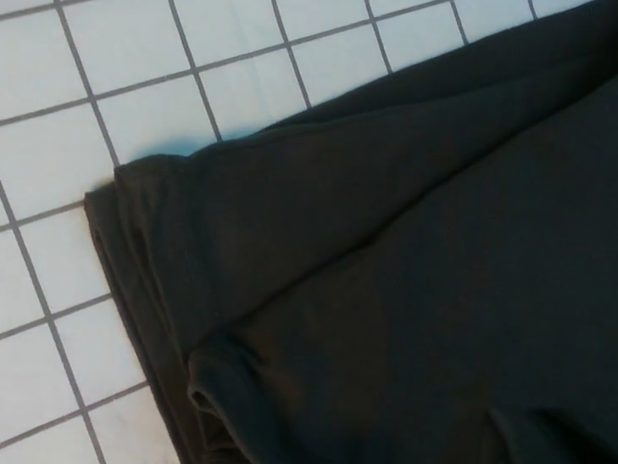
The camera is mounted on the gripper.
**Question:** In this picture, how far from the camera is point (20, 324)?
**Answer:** Roughly 28.6 centimeters

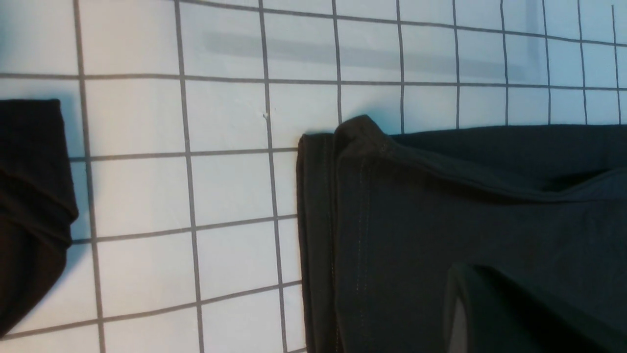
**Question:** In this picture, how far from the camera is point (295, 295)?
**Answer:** Roughly 25.4 centimeters

